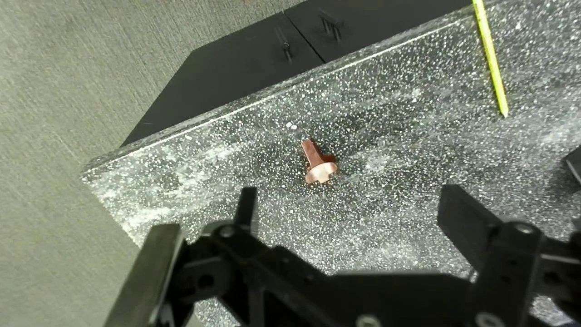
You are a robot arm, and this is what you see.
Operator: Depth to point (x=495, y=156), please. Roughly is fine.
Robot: Roughly 42 cm.
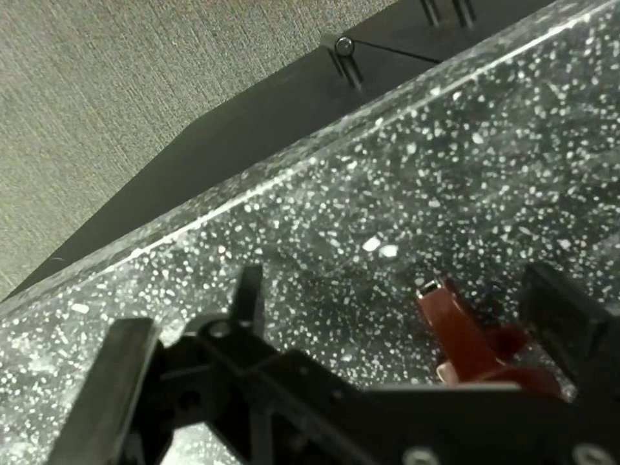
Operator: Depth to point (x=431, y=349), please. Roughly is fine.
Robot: Roughly 19 cm.
